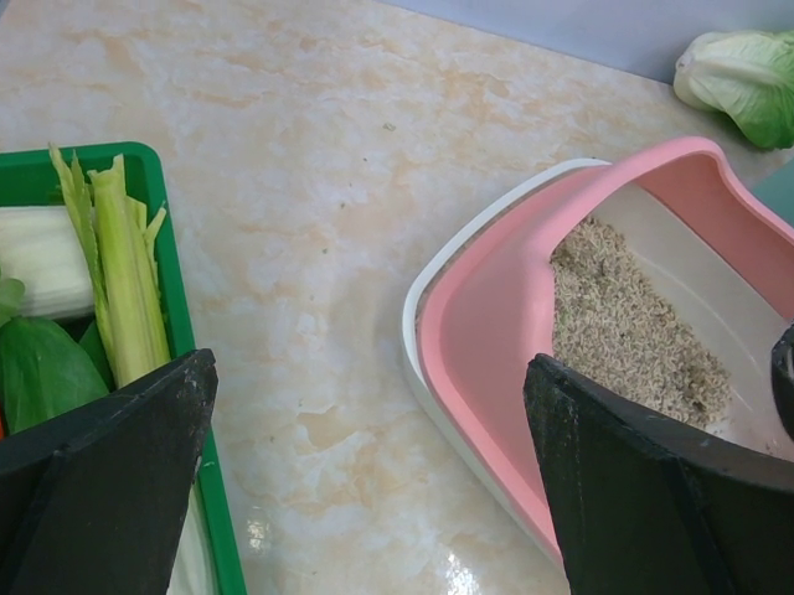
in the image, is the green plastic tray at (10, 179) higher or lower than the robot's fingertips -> higher
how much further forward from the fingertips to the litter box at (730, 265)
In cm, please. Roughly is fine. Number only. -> 21
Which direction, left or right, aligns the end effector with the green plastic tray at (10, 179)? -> left
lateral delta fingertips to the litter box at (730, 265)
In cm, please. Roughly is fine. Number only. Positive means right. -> 29
